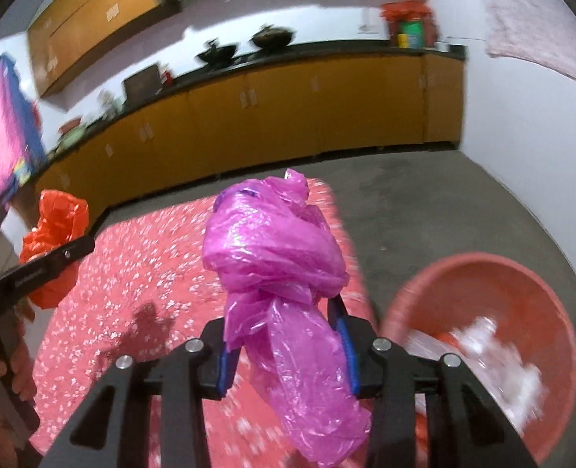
nearer the camera? the orange-red tub at (483, 267) or the grey floor at (427, 203)
Answer: Checking the orange-red tub at (483, 267) against the grey floor at (427, 203), the one with less depth is the orange-red tub.
Has the knotted pink plastic bag at (278, 259) got more than 110mm of space between it and the camera? (yes/no)
Answer: no
I want to know how far the surface at (424, 93) is from the camera. No need to be exact.
Answer: The distance from the camera to the surface at (424, 93) is 1224mm.
What's the distance from my viewpoint to the red floral mat at (152, 267)? No need to be exact.
Answer: The estimated depth of the red floral mat at (152, 267) from the camera is 334mm.
Based on this photo, what's the distance between the orange-red tub at (483, 267) and the surface at (472, 196)? No need to be exact.
Answer: In the real scene, the orange-red tub at (483, 267) and the surface at (472, 196) are separated by 1155mm, point to point.
